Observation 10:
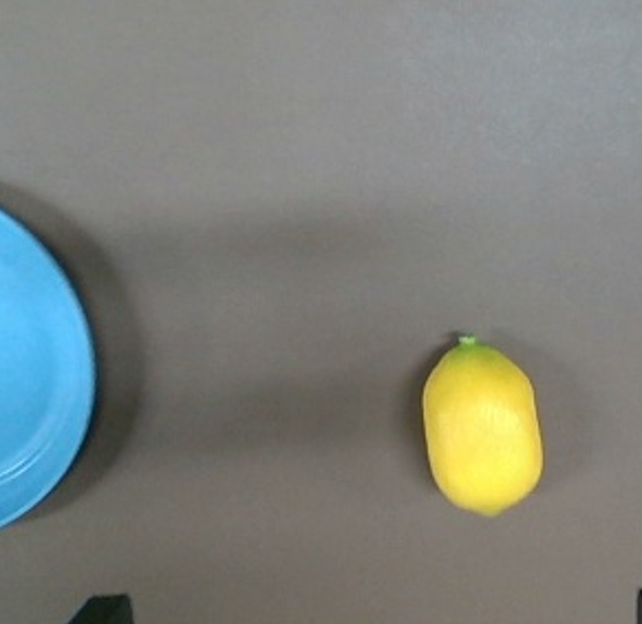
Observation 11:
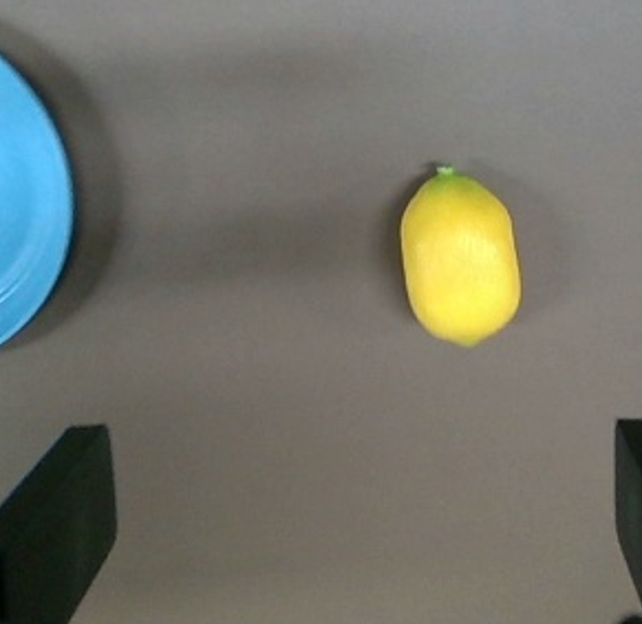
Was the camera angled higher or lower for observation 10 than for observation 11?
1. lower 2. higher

2. higher

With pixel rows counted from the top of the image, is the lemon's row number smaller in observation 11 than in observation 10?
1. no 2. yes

2. yes

